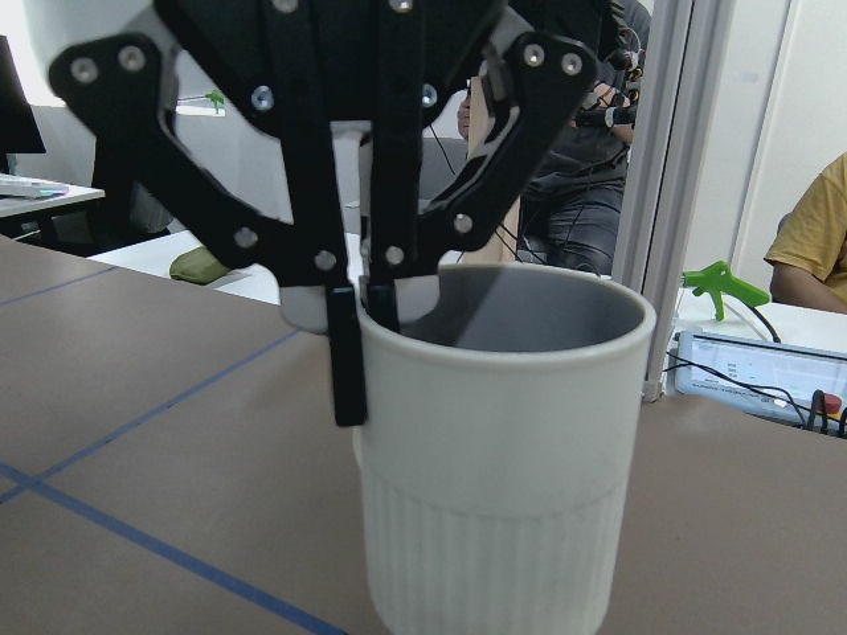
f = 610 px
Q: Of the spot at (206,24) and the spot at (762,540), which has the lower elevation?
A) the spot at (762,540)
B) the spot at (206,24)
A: A
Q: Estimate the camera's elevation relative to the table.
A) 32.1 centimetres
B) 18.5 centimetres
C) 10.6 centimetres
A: A
